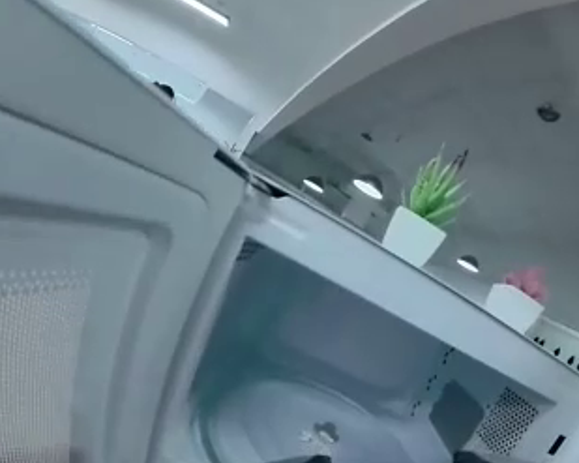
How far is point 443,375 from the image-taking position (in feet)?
1.044

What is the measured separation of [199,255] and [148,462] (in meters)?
0.156

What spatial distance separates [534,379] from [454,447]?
165 mm

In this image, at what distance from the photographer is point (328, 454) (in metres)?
0.242

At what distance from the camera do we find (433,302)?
0.493 ft

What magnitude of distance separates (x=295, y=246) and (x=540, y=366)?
19.2 cm

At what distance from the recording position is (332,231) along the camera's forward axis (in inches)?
6.41

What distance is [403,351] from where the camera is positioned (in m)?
0.376

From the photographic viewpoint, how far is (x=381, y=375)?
383mm

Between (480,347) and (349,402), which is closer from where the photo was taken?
(480,347)

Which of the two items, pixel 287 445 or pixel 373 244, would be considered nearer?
pixel 373 244

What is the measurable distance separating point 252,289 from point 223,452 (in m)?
0.204

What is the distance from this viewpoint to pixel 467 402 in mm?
242

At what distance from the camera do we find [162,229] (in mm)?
117

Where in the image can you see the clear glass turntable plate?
(291,433)

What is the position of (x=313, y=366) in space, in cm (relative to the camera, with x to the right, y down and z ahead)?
(2.8, 20.4, 40.9)

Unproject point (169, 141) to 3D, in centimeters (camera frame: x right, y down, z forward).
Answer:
(-4.0, -3.0, 10.0)

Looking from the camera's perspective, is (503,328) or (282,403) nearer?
(503,328)
